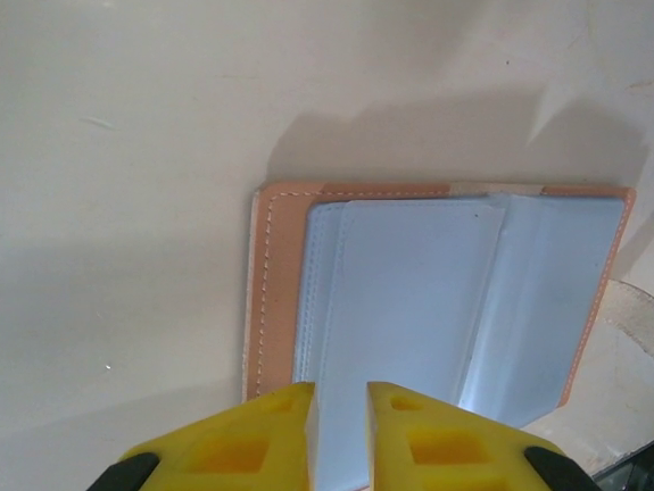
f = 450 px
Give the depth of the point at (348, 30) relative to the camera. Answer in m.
0.102 metres
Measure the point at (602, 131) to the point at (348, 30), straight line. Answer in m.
0.114 metres
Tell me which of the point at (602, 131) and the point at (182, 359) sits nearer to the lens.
the point at (182, 359)
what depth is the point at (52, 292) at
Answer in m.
0.090 metres
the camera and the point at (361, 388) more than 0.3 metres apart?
no
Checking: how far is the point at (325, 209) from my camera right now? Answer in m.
0.109 metres
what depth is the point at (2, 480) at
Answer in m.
0.098 metres
